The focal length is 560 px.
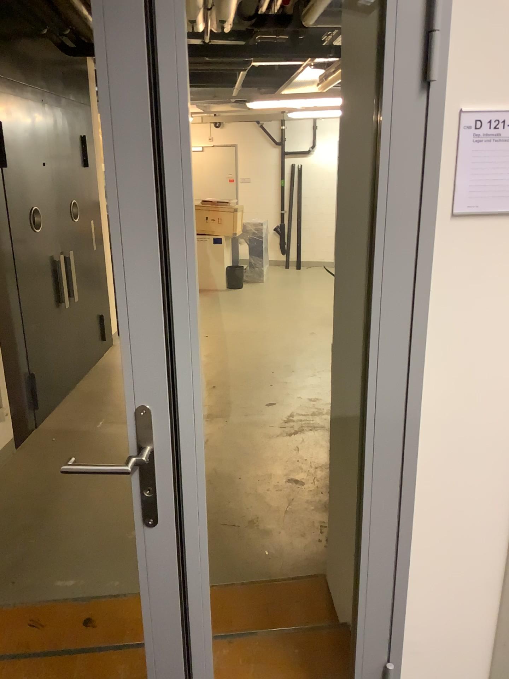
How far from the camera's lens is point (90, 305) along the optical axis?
11.4 ft

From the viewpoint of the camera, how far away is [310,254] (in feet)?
11.4

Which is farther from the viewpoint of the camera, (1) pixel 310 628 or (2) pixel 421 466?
(1) pixel 310 628

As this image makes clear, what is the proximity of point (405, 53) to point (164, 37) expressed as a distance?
477mm

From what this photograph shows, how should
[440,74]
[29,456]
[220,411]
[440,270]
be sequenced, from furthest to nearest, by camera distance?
[220,411]
[29,456]
[440,270]
[440,74]

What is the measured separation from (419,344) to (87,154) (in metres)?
2.47

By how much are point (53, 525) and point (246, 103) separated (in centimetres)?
260

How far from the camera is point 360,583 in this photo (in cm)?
151

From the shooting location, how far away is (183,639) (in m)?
1.33

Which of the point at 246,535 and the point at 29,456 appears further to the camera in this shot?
the point at 29,456

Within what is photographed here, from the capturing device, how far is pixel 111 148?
1017mm

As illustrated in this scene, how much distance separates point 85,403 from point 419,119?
9.80ft

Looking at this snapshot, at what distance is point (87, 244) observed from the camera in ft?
11.0

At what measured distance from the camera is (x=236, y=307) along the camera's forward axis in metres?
3.47

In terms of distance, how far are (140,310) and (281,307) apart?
244 cm

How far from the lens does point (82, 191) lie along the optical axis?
10.5 feet

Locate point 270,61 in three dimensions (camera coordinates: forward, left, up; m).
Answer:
(3.12, -0.09, 1.50)

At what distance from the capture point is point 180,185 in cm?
116

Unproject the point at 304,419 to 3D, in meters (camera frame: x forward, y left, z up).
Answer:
(4.22, -0.39, -0.65)

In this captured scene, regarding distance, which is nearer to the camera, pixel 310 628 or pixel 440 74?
pixel 440 74

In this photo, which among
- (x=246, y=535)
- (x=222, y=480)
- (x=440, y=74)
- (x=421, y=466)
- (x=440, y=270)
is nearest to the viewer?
(x=440, y=74)

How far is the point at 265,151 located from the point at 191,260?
221 cm

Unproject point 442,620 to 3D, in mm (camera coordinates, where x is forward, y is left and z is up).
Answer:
(1561, -524, -799)
